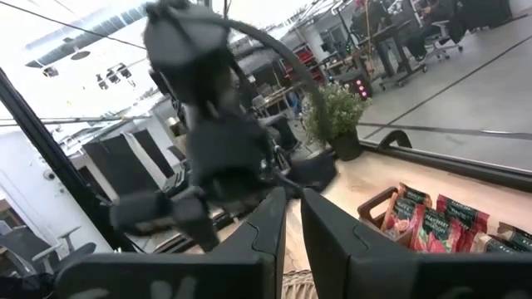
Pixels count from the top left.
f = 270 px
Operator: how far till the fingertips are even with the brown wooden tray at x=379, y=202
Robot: ~26.1cm
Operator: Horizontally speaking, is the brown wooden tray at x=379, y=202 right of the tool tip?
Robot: yes
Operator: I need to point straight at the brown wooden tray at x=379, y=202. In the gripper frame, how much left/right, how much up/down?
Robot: 15.9cm right, 16.0cm down
